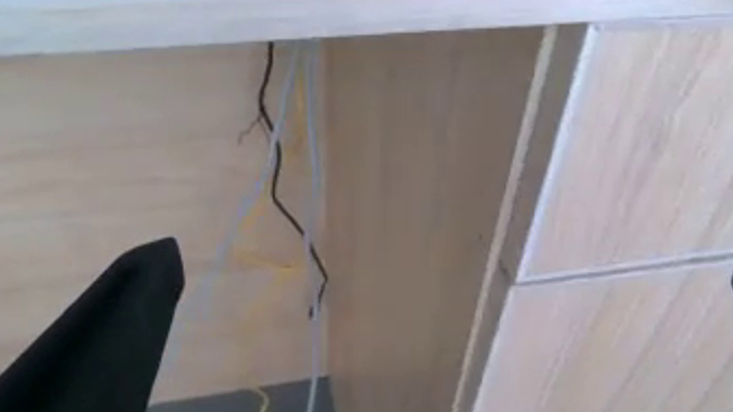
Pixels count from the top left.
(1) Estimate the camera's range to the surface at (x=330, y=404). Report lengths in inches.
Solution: 41.9 inches
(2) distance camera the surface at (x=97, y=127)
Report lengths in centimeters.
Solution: 73.2 centimeters
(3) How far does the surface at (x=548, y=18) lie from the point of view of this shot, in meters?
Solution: 0.247 meters
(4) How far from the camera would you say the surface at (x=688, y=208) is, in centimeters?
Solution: 34.1 centimeters
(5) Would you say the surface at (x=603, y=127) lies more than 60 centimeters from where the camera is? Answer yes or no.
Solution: no
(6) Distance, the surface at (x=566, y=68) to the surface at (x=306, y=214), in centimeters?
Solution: 60.6 centimeters
